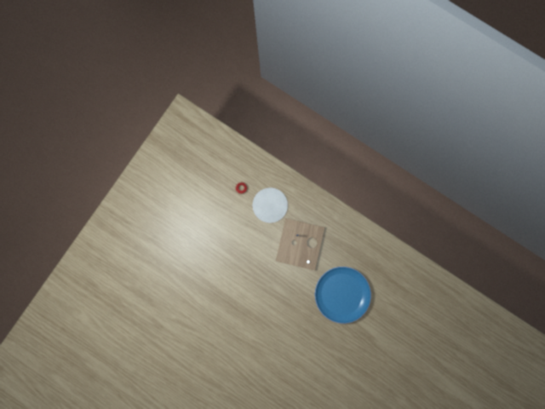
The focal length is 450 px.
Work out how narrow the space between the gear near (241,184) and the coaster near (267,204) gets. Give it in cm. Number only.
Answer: 2.6
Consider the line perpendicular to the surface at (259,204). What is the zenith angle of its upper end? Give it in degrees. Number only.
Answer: 0
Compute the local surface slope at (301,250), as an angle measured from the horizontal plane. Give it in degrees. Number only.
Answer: 0
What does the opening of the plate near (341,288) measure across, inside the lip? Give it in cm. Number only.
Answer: 13.4
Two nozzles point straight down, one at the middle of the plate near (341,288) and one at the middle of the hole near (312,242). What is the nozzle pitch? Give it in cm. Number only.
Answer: 14.7
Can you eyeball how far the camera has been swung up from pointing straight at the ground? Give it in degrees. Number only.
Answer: 6
